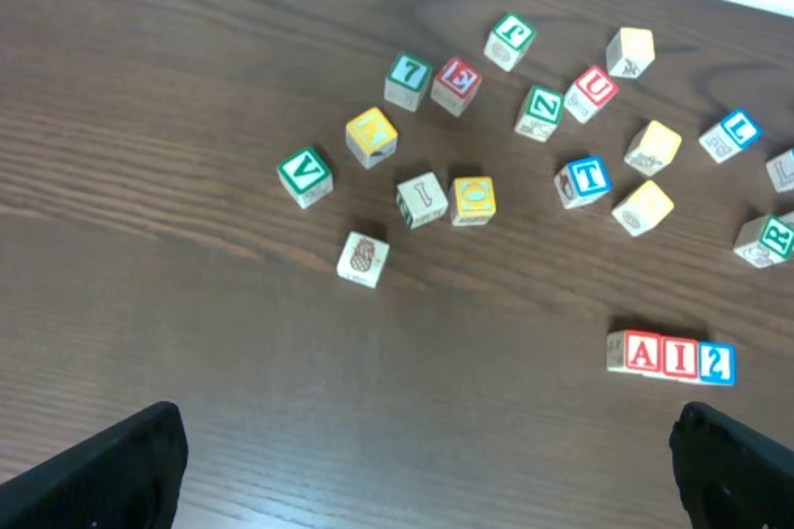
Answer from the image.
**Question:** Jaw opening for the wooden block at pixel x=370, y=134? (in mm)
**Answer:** I'd estimate 36 mm.

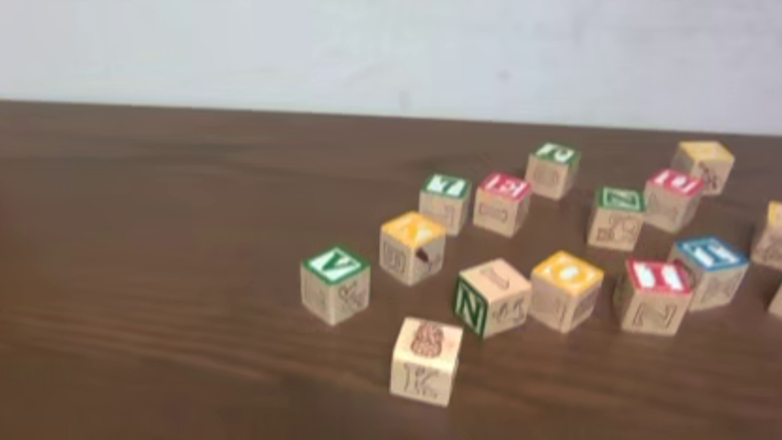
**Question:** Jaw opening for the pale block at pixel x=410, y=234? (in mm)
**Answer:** I'd estimate 39 mm.

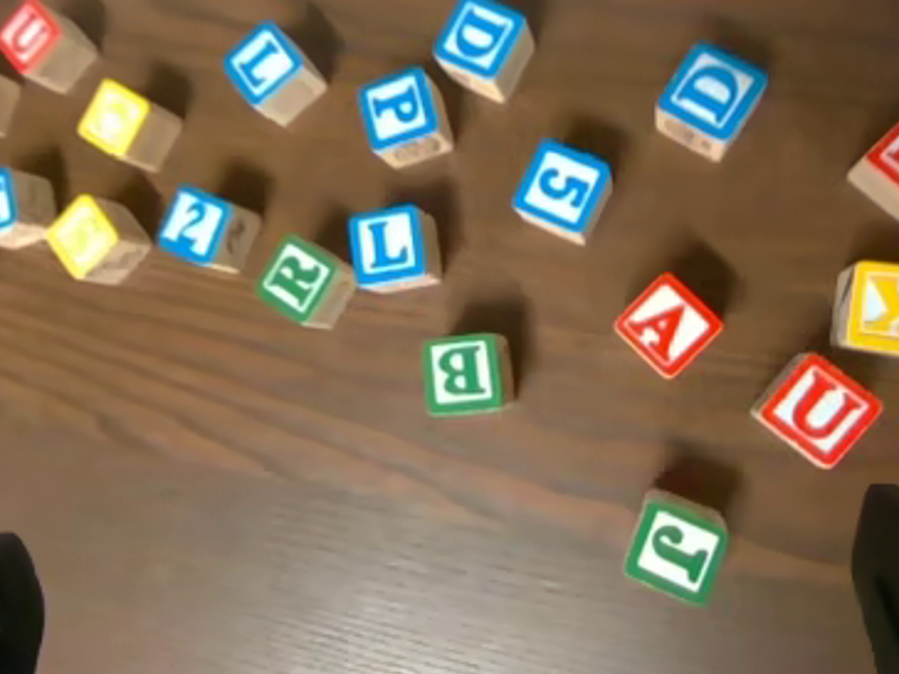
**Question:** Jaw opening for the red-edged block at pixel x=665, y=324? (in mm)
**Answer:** I'd estimate 30 mm.

